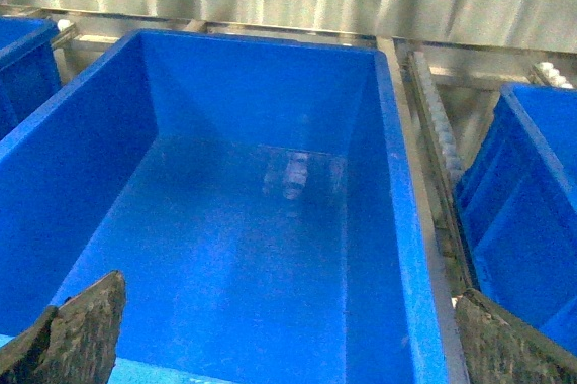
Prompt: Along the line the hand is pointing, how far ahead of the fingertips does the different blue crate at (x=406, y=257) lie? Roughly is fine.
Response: About 14 cm.

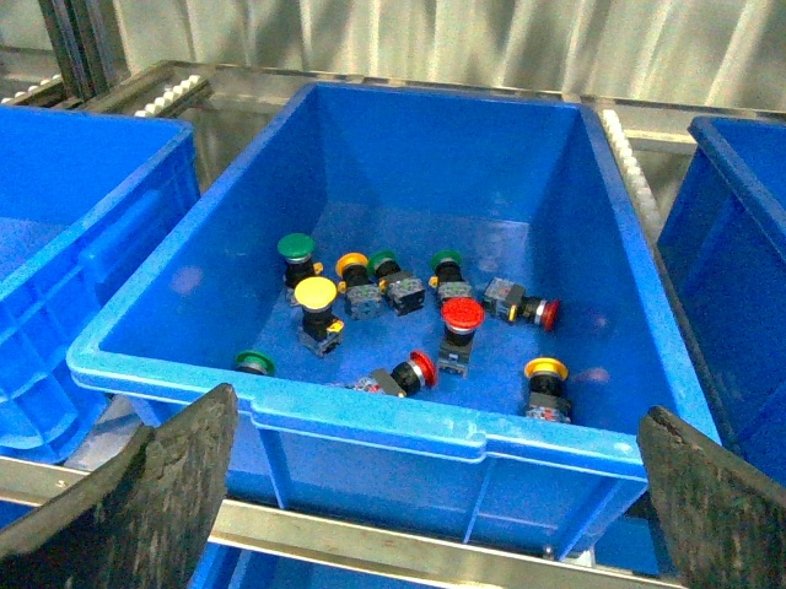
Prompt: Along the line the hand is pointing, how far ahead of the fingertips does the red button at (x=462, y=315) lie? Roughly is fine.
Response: About 31 cm.

